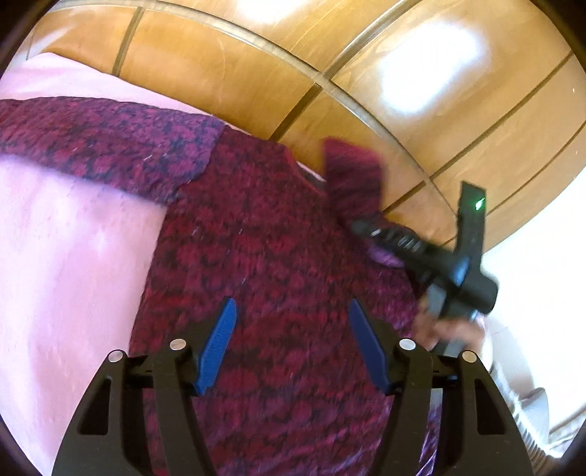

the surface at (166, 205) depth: 18.0 cm
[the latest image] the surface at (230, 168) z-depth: 24.3 cm
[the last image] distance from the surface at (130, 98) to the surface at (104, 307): 36.2 cm
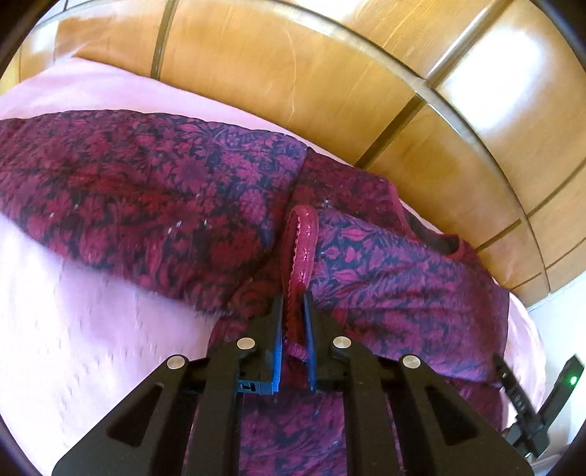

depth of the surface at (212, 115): 25.6 cm
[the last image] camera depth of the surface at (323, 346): 7.6 cm
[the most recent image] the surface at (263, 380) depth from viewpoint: 6.1 cm
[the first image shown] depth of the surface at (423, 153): 43.4 cm
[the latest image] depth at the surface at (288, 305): 11.1 cm
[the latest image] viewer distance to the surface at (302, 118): 31.5 cm
